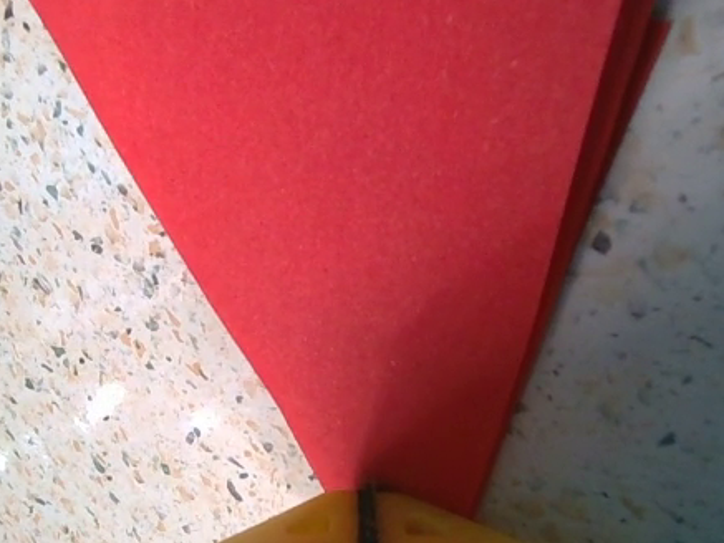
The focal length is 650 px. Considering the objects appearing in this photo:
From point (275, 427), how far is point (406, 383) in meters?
0.028

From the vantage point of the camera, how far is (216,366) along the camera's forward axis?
3.99 inches

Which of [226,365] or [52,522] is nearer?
[226,365]

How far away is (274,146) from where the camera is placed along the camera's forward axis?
7.9 cm

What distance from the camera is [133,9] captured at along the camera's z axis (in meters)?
0.084

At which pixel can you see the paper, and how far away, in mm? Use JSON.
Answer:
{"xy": [376, 182], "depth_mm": 72}

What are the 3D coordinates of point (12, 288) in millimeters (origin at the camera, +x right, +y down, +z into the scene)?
(-69, 3, 127)

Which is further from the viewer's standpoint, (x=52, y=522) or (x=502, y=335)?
(x=52, y=522)

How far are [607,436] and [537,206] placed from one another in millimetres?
27

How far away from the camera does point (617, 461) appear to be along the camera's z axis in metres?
0.071

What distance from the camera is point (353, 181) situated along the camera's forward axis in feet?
0.243

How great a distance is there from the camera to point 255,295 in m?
0.090

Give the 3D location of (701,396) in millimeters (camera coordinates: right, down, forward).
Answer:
(34, 12, 64)

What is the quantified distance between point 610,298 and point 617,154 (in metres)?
0.014

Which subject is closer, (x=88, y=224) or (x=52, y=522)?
(x=88, y=224)

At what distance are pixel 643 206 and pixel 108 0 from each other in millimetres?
72

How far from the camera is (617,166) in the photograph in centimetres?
6.1

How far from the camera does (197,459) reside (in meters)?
0.112
